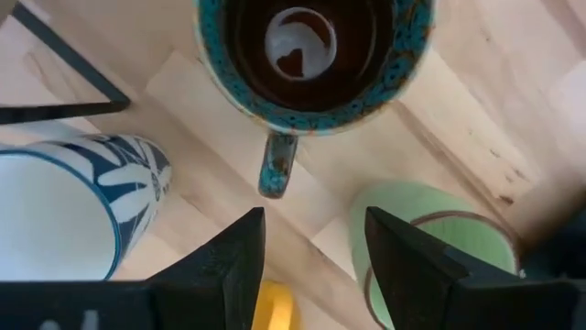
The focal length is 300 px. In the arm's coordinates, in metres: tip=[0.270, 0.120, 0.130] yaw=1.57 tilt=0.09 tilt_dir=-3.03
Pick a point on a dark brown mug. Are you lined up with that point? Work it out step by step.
Dark brown mug: at (311, 55)
Going straight down, the gripper lands at: (305, 142)
Error right in the image ≈ 0.004 m
Error up in the image ≈ 0.067 m
Image right, in the arm's axes = (cos(yaw), sin(yaw)) = (cos(1.57), sin(1.57)) = (0.001, 1.000)
Image up, in the arm's axes = (-sin(yaw), cos(yaw)) = (-1.000, 0.001)
Move = error right · image right + error up · image up = 0.004 · (0.001, 1.000) + 0.067 · (-1.000, 0.001) = (-0.067, 0.004) m
New position = tip + move = (0.270, 0.120) + (-0.067, 0.004) = (0.203, 0.124) m
Distance to move = √((-0.067)² + 0.004²) = 0.067 m
Lined up (within 0.02 m)? 0.067 ≥ 0.02, so no
